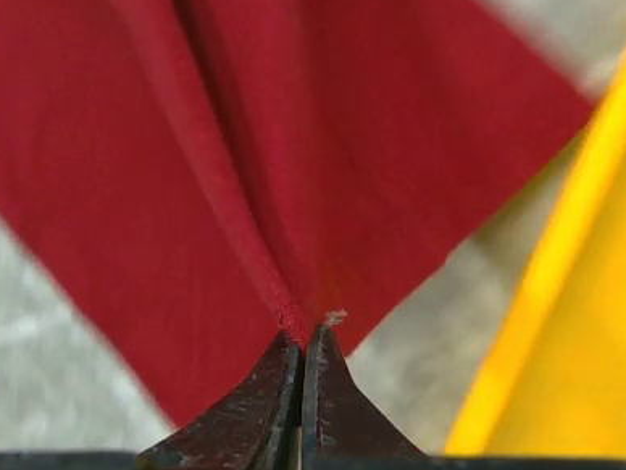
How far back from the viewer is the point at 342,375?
110 millimetres

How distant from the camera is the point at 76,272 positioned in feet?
1.075

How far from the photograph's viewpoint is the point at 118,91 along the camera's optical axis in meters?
0.324

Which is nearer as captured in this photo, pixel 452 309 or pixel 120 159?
pixel 452 309

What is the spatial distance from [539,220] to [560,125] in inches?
1.81

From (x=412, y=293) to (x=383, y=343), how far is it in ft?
0.092

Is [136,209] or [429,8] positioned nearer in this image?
[429,8]

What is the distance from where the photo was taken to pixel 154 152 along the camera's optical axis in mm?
321

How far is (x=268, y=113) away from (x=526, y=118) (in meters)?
0.112

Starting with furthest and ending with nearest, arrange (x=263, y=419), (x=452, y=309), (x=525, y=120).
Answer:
1. (x=452, y=309)
2. (x=525, y=120)
3. (x=263, y=419)

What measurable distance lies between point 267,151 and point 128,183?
0.097 metres

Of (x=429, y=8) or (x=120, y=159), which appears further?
(x=120, y=159)

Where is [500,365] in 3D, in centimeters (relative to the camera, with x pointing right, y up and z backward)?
(7.2, -5.0, -24.0)

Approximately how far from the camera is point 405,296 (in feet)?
0.983

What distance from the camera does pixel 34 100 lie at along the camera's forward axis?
328 mm

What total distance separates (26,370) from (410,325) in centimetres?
20.2

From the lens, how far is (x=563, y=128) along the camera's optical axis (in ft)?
0.901

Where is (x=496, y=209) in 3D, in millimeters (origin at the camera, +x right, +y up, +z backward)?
(81, 11, -278)

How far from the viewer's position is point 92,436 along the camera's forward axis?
329 mm

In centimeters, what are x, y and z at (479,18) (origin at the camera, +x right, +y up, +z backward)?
(7.6, 9.9, -29.2)

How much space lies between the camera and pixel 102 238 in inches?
12.77

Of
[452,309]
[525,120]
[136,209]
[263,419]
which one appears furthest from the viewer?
[136,209]

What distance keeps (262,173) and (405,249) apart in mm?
73
